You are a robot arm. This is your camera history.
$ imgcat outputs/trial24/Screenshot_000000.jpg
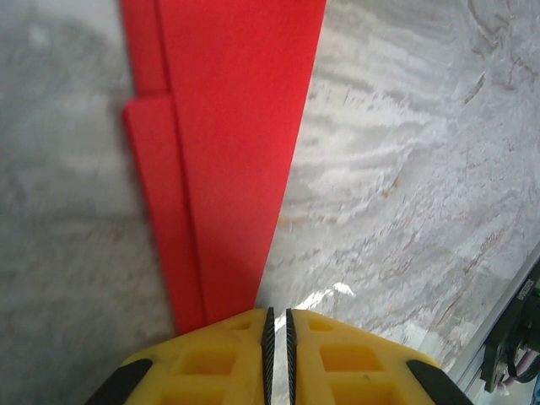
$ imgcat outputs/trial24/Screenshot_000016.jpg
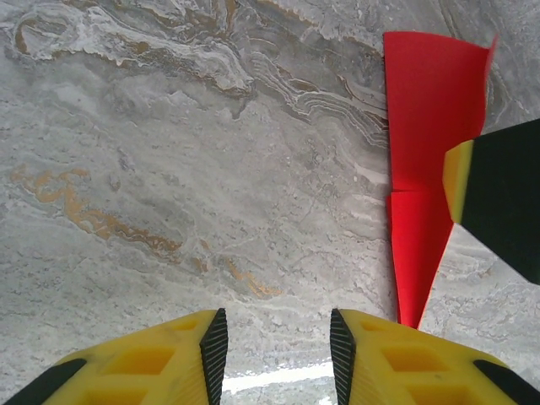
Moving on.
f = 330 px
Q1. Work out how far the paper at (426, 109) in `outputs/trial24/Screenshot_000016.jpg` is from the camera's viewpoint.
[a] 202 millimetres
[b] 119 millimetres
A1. [a]

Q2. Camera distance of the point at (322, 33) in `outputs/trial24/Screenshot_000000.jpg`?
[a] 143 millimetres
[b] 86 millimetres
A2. [b]

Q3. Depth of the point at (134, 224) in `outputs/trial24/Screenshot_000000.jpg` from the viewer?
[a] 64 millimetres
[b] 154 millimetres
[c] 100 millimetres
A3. [a]

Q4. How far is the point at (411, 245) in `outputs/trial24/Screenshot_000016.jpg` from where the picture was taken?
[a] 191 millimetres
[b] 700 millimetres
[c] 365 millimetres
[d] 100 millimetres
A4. [a]

